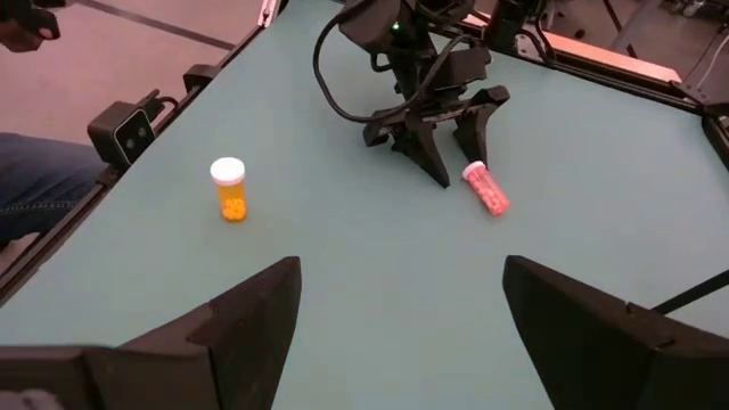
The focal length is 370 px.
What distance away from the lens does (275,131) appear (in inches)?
16.51

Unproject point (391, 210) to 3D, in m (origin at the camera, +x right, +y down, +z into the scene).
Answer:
(0.026, 0.004, 0.380)

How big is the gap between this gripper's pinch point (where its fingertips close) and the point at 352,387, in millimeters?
198

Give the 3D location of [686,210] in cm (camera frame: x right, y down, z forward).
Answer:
(41.0, 0.5, 46.6)

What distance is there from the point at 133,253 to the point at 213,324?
0.290m

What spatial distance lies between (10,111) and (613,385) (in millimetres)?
2094

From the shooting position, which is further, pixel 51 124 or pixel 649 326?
pixel 51 124

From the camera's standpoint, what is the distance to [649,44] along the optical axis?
2.924 m

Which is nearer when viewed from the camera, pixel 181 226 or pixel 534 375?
pixel 534 375

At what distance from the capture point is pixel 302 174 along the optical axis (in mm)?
388

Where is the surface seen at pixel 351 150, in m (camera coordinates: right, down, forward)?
(-0.017, -0.064, 0.422)

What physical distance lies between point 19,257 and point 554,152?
57.1cm

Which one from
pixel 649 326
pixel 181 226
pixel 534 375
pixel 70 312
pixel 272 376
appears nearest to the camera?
pixel 649 326

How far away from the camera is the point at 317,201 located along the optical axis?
0.370 meters

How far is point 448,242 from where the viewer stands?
0.367m

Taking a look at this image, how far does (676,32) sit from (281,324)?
4.419 metres

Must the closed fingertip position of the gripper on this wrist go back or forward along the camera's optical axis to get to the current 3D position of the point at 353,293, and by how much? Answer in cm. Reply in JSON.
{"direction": "forward", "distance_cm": 20.7}

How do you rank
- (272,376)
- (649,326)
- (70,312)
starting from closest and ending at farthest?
(649,326), (272,376), (70,312)

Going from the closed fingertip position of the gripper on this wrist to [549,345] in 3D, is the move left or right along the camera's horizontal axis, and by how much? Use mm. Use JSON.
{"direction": "right", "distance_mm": 31}

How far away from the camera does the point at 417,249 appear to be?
1.164 feet

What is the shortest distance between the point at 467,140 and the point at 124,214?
1.194ft

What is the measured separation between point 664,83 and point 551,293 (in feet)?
2.596

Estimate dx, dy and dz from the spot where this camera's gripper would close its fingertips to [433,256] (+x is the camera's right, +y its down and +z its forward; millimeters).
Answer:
(54, 30, 244)

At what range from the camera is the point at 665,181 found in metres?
0.494

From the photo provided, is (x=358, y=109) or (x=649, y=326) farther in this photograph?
(x=358, y=109)

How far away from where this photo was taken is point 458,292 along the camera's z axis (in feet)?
1.098

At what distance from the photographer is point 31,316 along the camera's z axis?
0.854ft
